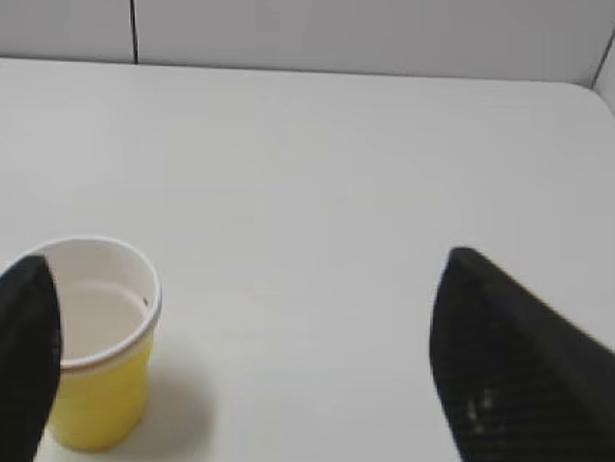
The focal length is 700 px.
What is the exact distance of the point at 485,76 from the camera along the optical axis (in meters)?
0.598

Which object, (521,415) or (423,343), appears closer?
(521,415)

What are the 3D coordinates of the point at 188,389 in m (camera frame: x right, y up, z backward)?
(-0.060, -0.079, -0.357)

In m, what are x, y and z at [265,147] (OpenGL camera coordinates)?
(-0.030, 0.060, -0.504)

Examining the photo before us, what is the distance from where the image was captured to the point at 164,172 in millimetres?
474

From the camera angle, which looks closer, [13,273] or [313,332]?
[13,273]

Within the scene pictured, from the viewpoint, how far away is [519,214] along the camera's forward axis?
0.474 m

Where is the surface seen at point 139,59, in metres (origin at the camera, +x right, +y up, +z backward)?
(-0.141, 0.144, -0.574)

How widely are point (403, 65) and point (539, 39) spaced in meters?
0.109

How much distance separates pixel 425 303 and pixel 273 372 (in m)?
0.099

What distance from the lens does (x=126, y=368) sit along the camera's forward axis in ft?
0.937

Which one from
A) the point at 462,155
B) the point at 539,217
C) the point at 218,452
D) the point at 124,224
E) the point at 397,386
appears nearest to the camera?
the point at 218,452

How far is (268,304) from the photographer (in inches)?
15.73

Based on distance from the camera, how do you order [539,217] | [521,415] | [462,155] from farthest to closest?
[462,155]
[539,217]
[521,415]

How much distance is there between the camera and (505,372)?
0.327 feet

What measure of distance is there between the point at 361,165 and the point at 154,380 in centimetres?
21.8

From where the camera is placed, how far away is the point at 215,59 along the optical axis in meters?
0.577

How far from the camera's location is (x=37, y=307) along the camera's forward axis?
105 millimetres

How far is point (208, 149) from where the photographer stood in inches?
19.51

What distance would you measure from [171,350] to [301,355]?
0.068 meters

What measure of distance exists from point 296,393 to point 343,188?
0.532ft

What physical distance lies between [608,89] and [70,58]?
17.42 inches

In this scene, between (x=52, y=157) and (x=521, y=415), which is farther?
(x=52, y=157)
